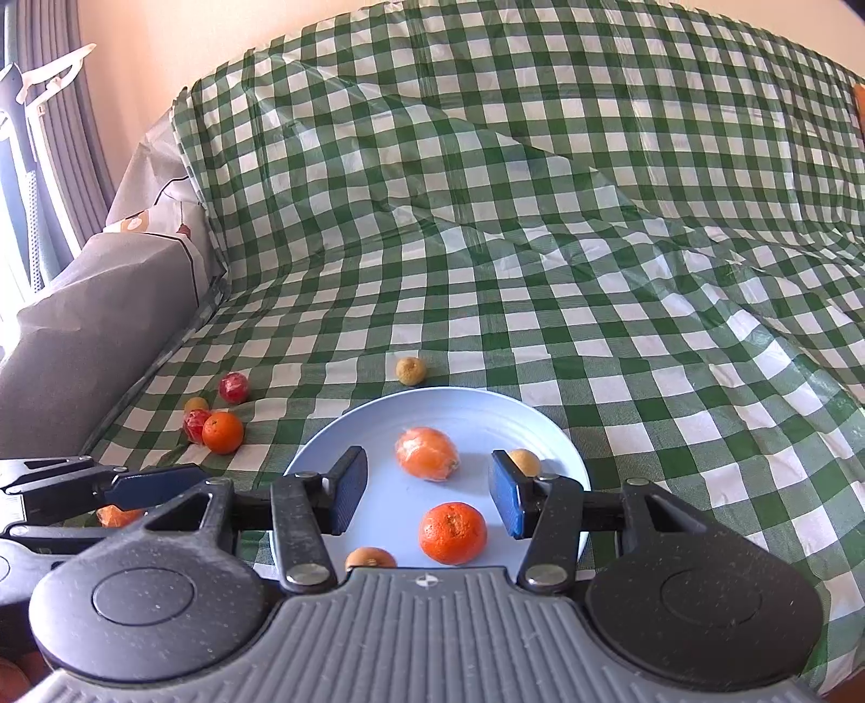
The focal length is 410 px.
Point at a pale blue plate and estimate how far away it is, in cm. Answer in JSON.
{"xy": [561, 438], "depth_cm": 25.2}
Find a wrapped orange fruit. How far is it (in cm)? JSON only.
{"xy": [426, 452], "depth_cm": 26.4}
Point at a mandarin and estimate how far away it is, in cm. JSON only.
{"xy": [452, 531], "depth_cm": 20.8}
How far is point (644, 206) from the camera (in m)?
0.512
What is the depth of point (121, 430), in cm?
35.3
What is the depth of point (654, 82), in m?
0.462
